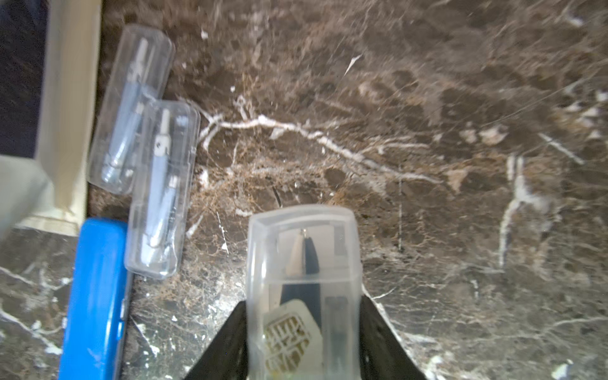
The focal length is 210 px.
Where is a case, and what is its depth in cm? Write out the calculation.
Pixel: (146, 49)
Endpoints: (105, 189), (152, 28)
Size in pixels = √((152 − 105)² + (189 − 28)²) = 168 px
Physical size ≈ 14.3 cm
Distance = focal length × physical size ÷ size in pixels = 210 × 14.3 ÷ 168 = 17.9 cm
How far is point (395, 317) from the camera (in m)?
0.154
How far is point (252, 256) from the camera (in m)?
0.090
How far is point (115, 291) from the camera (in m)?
0.183
